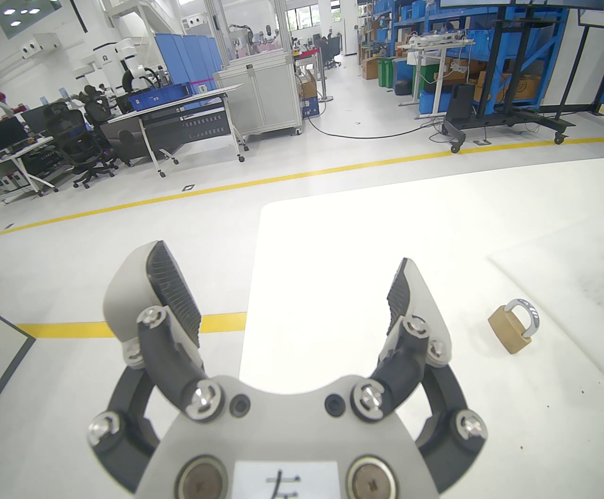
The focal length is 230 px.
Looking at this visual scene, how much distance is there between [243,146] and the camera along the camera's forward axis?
10.096 feet

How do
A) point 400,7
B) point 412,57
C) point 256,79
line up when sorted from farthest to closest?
point 400,7, point 412,57, point 256,79

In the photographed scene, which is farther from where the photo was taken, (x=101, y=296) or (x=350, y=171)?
(x=350, y=171)

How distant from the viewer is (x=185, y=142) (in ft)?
9.112

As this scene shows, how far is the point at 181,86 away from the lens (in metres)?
2.357

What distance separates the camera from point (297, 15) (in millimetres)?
5404

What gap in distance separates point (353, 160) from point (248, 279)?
1.578 m

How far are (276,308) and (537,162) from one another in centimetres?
246.3

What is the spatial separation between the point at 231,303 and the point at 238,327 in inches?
6.52

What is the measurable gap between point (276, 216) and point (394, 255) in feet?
0.814

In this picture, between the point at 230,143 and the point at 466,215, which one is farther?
the point at 230,143

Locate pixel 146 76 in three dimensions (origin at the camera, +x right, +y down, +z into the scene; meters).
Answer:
(-2.128, -2.501, 3.064)

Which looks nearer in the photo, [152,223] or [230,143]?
[152,223]

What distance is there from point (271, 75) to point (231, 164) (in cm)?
117.4

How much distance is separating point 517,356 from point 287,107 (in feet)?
10.894

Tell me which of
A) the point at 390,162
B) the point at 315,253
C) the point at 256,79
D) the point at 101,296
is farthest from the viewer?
the point at 256,79

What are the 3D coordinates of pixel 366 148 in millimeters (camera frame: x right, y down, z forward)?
(754, -1063, 2322)

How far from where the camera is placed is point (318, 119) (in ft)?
11.066

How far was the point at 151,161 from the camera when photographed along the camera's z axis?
348.0 centimetres

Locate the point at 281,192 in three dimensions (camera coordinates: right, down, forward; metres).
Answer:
(-0.110, -0.519, 2.007)

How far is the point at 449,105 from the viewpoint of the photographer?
1.934 m

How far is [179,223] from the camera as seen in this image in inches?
77.43

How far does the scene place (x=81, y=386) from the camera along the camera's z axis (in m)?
1.074
